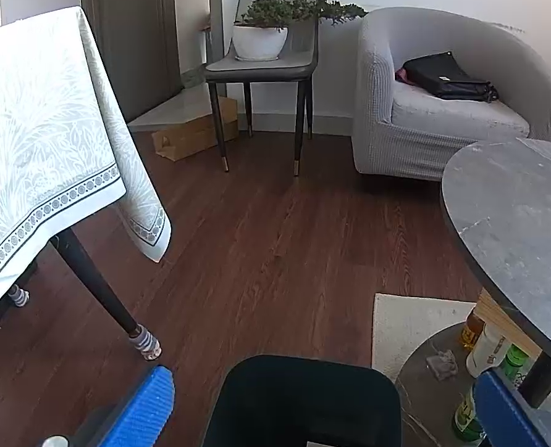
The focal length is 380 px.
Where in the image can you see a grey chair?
[272,57]

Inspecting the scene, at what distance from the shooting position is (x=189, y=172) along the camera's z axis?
1.584 meters

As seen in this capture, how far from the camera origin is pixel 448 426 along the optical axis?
0.491m

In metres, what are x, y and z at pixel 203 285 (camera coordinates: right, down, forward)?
(-0.195, 0.164, 1.001)

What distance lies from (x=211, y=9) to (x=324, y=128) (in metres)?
0.840

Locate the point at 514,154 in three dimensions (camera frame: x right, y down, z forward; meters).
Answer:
(0.303, -0.097, 0.413)

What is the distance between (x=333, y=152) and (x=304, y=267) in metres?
0.789

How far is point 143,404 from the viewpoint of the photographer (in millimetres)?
93

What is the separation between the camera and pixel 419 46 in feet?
4.538

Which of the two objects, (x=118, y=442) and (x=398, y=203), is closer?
(x=118, y=442)

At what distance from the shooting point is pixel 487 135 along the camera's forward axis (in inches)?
41.71

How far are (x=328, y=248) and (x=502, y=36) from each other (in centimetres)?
112.9

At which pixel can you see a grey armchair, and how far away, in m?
[458, 120], 1.063 m

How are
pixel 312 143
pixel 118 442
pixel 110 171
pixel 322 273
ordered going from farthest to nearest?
pixel 312 143 → pixel 322 273 → pixel 110 171 → pixel 118 442

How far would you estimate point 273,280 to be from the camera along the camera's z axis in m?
1.004

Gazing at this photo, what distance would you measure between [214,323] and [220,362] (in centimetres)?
11.5

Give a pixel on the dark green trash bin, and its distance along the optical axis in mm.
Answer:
(299, 401), 513 mm

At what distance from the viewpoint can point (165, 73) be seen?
102.10 inches

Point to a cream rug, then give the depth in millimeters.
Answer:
[411, 327], 832 millimeters

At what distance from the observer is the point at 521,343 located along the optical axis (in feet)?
1.169

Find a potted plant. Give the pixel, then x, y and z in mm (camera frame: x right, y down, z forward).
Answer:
(272, 25), at (-28, -723, 1251)

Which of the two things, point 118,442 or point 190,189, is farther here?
point 190,189
